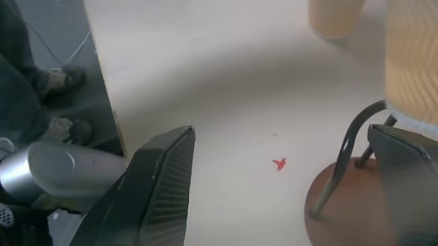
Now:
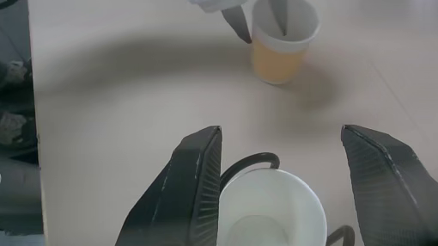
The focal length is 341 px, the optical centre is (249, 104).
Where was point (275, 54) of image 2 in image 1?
[335, 5]
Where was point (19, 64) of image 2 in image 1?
[58, 71]
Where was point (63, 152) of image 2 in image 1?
[138, 124]
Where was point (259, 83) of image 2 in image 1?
[317, 39]
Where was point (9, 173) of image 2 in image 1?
[80, 157]
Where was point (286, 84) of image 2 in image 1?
[345, 38]
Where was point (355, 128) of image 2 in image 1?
on the gripper
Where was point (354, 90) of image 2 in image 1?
hidden
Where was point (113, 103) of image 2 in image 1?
[177, 74]
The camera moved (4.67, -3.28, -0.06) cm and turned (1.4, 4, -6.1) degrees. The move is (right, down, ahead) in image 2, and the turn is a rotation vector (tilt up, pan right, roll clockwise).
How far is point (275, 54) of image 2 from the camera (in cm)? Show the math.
Match in image 1: (335, 5)
Lens distortion: small
Without the rotation = (335, 5) rotated by (-1.4, -4, 6.1) degrees = (319, 24)
Parallax in x = 319 − 275 = 44 px
Pixels from centre = 319 − 249 = 70 px
Depth = (focal length × move right − pixels from centre × move ahead) / parallax = (341 × 4.67 − 70 × (-0.06)) / 44 = (1592.47 − (-4.2)) / 44 = 1596.67 / 44 = 36.3 cm
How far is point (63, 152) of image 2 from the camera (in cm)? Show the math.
Match in image 1: (138, 124)
Lens distortion: small
Without the rotation = (138, 124) rotated by (-1.4, -4, 6.1) degrees = (109, 119)
Parallax in x = 109 − 63 = 46 px
Pixels from centre = 109 − 249 = -140 px
Depth = (focal length × move right − pixels from centre × move ahead) / parallax = (341 × 4.67 − (-140) × (-0.06)) / 46 = (1592.47 − 8.4) / 46 = 1584.07 / 46 = 34.4 cm
